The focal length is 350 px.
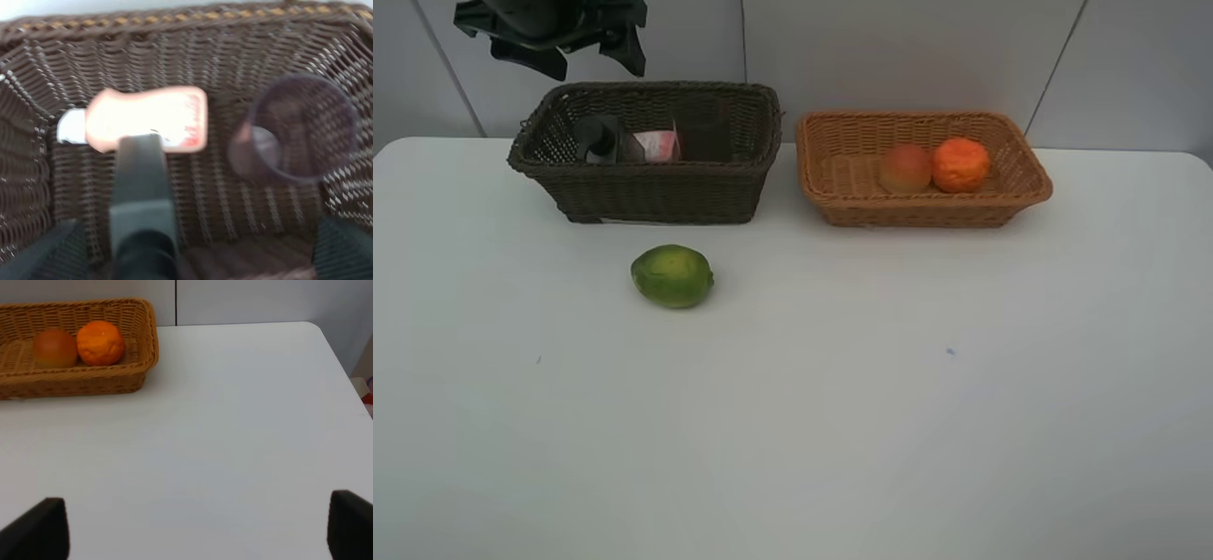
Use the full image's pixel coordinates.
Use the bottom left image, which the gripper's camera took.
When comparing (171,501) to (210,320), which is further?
(210,320)

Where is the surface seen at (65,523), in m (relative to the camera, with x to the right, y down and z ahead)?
(-0.040, 0.033, 0.117)

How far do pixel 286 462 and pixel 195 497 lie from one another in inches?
4.95

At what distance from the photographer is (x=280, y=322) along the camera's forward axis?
0.66 m

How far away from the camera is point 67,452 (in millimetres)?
458

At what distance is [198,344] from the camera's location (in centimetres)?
61.3

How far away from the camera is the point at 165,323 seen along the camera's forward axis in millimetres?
646

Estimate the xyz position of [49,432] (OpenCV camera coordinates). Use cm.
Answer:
(-18.7, 1.3, 48.2)

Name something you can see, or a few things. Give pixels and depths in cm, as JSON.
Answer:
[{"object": "tan basket", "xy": [88, 382], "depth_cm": 49.5}]

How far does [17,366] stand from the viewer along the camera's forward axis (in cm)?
56.2

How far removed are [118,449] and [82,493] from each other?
0.07 metres

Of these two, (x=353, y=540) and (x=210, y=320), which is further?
(x=210, y=320)

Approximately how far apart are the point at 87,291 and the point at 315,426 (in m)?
0.42

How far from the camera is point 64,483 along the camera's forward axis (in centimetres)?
42.7

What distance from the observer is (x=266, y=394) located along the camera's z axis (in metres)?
0.53

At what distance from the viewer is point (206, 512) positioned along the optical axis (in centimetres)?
40.1

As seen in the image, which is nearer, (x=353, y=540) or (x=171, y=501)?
(x=353, y=540)

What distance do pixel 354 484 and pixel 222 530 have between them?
0.17 meters
